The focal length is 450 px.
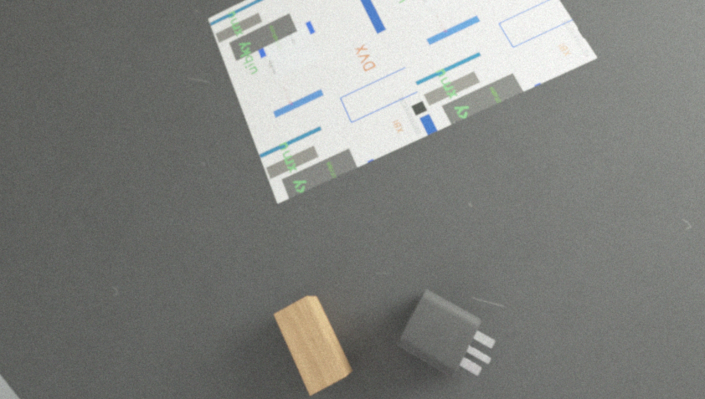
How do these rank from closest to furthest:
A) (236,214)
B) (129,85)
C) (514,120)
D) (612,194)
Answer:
1. (612,194)
2. (514,120)
3. (236,214)
4. (129,85)

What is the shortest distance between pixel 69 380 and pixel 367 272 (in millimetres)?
281

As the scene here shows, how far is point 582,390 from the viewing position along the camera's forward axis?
325 mm

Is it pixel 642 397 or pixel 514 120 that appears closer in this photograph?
pixel 642 397

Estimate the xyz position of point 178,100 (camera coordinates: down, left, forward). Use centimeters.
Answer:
(-9.6, 16.9, 44.0)

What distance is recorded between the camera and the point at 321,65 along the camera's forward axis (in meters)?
0.42

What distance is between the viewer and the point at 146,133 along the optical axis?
0.44 metres

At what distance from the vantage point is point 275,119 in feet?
1.37

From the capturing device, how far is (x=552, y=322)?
33.8 cm

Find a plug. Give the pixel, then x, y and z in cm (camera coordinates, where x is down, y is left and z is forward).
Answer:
[443,335], at (9.4, -6.3, 31.2)

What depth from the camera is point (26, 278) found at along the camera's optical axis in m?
0.43

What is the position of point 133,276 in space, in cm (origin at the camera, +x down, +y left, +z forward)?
(6.9, 19.8, 40.7)

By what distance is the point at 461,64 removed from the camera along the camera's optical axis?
39.6 cm

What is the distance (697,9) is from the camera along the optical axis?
0.37 metres

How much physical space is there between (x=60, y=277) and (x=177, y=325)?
0.13 m

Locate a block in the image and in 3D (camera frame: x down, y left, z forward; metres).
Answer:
(312, 344), at (0.108, 0.030, 0.335)

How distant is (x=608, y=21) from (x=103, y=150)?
1.562 ft

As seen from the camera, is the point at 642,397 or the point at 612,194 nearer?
the point at 642,397

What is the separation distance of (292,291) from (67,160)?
0.27 meters
